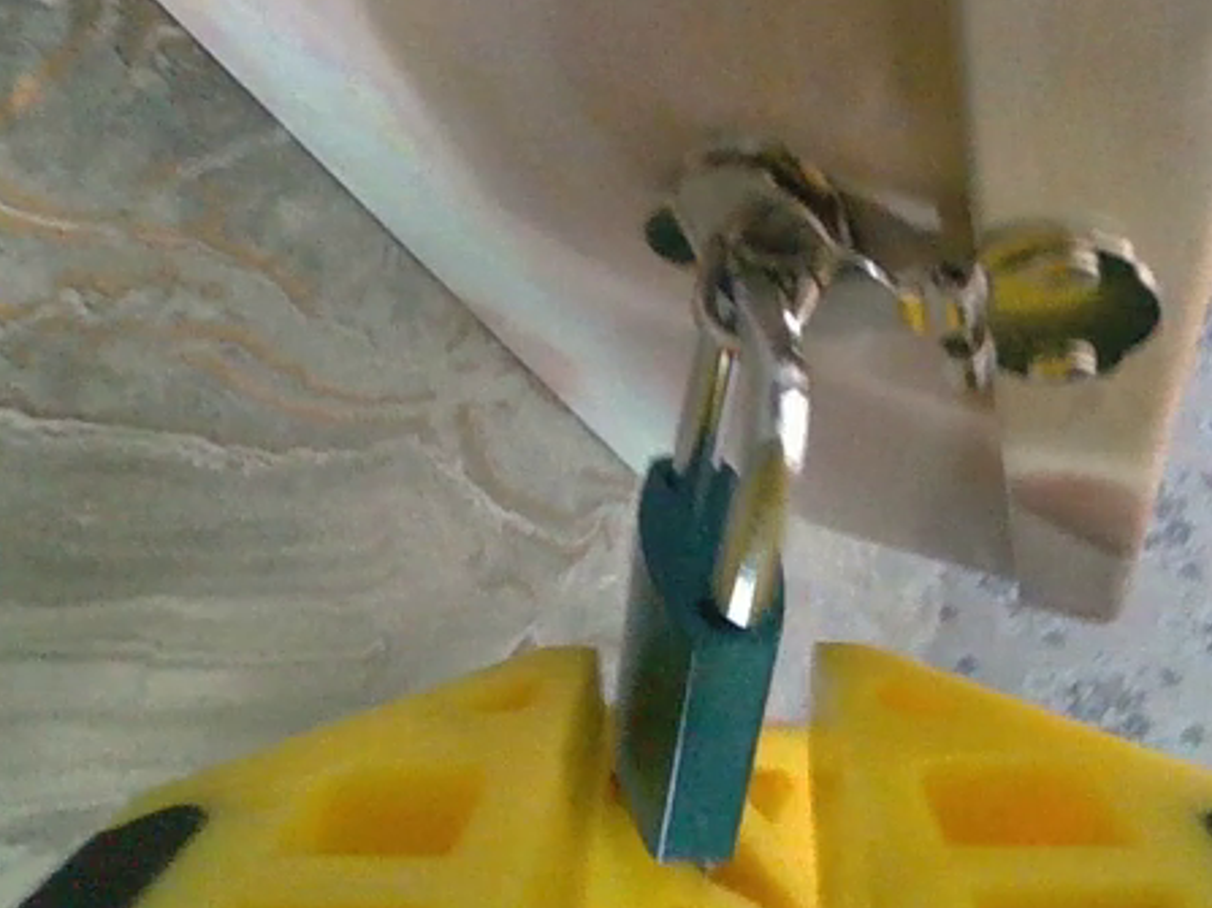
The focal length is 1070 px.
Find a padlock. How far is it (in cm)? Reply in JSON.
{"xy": [695, 670], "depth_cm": 7.8}
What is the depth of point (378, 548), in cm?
13.4
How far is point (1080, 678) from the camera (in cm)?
62.3
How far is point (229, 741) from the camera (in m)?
0.116
